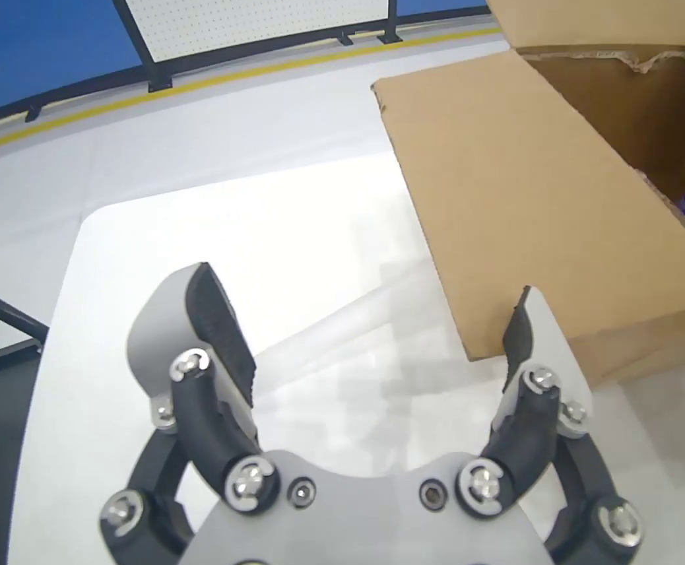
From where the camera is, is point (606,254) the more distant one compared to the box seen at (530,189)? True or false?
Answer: false
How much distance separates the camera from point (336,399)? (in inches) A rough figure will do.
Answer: 10 in
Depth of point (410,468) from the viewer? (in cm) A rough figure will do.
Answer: 23 cm
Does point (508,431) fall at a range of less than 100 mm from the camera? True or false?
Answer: true
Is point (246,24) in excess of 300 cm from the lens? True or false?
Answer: false
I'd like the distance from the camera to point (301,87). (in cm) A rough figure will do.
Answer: 171 cm
